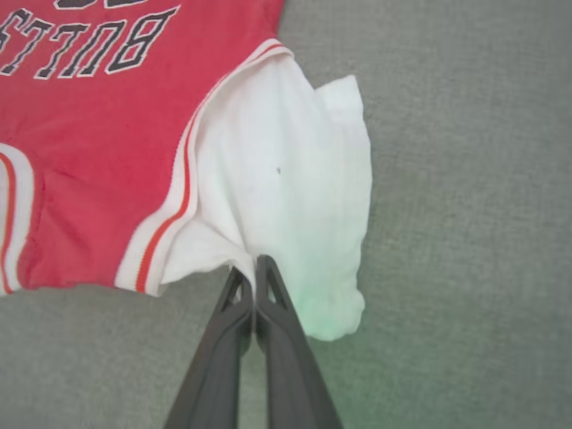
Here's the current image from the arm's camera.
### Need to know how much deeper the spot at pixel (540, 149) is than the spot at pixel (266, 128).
3.8 centimeters.

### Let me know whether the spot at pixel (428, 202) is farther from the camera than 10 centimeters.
Yep.

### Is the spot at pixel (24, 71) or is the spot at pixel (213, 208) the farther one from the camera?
The spot at pixel (24, 71).

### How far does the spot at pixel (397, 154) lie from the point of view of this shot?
18.2 centimeters.

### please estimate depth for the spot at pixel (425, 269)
16.2 centimeters.

